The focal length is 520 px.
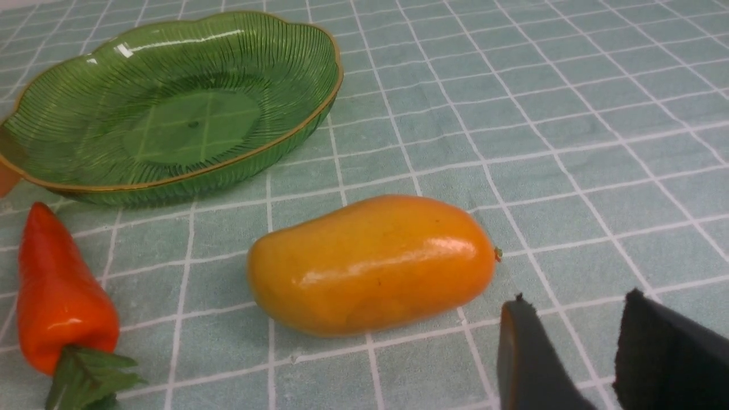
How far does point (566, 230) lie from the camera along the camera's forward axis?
0.292 metres

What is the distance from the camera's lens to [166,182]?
1.010 ft

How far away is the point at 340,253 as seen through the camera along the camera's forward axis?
0.229 m

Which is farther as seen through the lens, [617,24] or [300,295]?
[617,24]

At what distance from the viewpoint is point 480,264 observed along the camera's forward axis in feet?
0.777

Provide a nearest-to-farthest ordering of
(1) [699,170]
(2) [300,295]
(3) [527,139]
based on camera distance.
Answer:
(2) [300,295] → (1) [699,170] → (3) [527,139]

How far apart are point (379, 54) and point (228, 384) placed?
1.105 ft

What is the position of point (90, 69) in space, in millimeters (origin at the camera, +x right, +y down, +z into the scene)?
(-239, -122, 436)

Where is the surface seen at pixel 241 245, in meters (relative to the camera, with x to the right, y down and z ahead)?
(-0.080, 0.018, 0.309)

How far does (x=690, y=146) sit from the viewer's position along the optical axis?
1.102ft

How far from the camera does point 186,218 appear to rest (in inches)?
13.06

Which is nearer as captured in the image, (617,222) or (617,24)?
(617,222)

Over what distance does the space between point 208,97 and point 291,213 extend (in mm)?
183

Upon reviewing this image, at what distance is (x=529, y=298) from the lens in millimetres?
260

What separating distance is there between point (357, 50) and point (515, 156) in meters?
0.215

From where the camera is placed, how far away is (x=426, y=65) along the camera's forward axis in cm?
45.4

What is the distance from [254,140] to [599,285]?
0.258 m

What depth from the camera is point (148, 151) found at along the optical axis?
394 mm

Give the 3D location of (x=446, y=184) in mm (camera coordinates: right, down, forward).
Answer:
(45, -19, 332)

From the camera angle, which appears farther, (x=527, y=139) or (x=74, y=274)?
(x=527, y=139)

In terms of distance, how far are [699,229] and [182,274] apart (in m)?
0.288

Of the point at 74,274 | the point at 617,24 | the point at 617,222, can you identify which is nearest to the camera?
the point at 74,274

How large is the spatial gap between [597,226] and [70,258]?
0.940 ft
